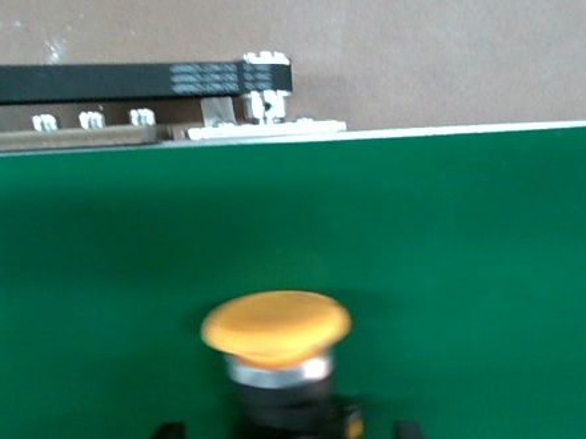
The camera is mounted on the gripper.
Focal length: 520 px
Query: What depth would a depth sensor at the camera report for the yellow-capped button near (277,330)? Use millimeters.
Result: Around 147 mm.
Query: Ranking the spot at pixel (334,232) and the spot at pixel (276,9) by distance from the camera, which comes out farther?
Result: The spot at pixel (276,9) is the farther one.
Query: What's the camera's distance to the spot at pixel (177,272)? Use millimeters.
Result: Around 161 mm.
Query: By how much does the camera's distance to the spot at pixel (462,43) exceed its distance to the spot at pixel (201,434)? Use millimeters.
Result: 50 mm.
